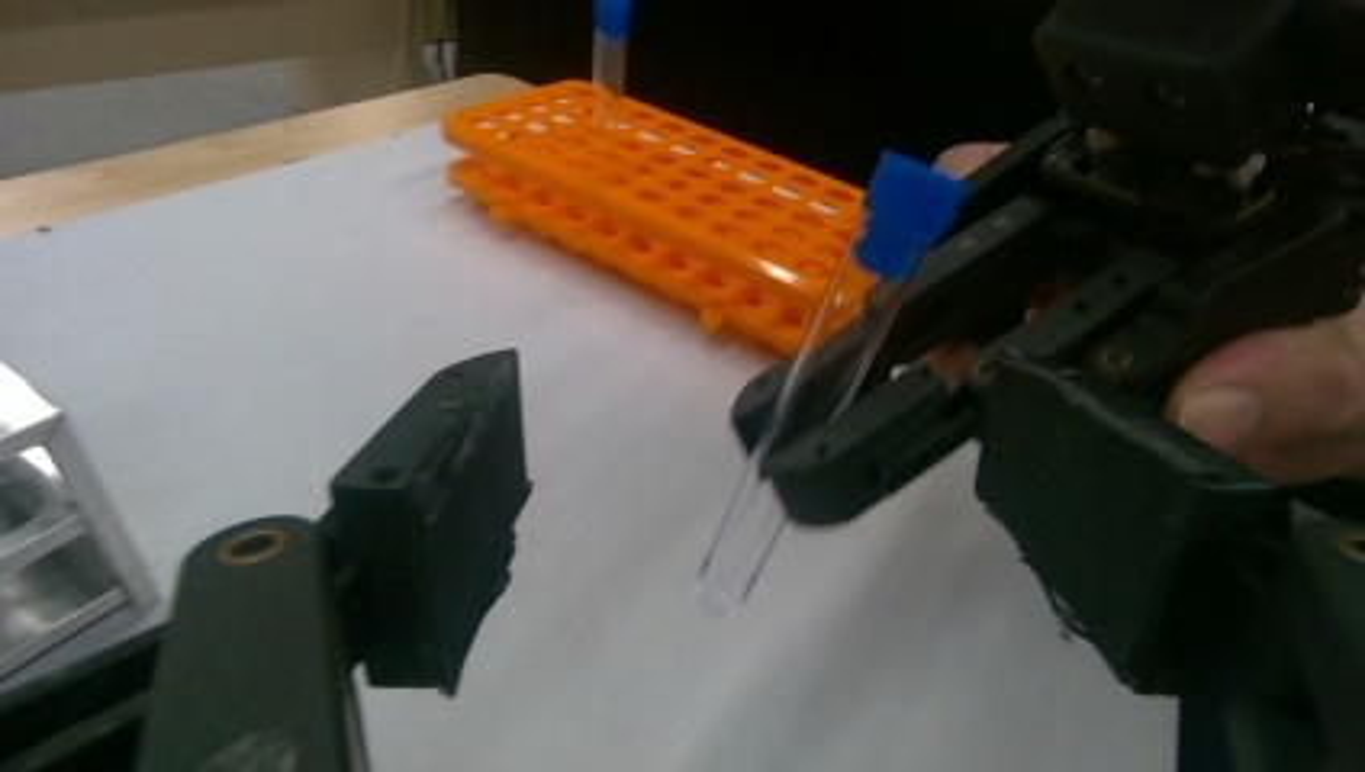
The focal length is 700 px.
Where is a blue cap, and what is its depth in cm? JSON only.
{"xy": [912, 197], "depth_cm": 12.1}
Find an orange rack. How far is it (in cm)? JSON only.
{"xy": [655, 197], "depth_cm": 35.0}
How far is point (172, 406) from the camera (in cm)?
25.6
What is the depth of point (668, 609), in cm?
22.8
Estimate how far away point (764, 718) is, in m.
0.206
